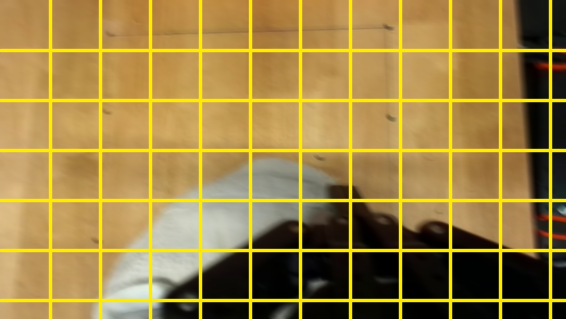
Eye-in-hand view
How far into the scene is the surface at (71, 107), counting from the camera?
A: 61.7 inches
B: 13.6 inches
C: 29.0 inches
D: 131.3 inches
B
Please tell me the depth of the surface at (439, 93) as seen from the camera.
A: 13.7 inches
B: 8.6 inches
A
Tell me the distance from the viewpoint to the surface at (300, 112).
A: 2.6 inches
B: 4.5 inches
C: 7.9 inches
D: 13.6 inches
D
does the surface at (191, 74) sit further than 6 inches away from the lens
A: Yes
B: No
A
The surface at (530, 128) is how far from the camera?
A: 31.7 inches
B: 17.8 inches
B
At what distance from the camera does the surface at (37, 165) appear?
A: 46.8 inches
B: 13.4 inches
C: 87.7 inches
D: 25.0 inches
B
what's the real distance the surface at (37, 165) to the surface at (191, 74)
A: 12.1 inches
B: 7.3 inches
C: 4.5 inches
B
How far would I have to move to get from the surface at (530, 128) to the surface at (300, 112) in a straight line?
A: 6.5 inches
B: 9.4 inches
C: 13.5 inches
C
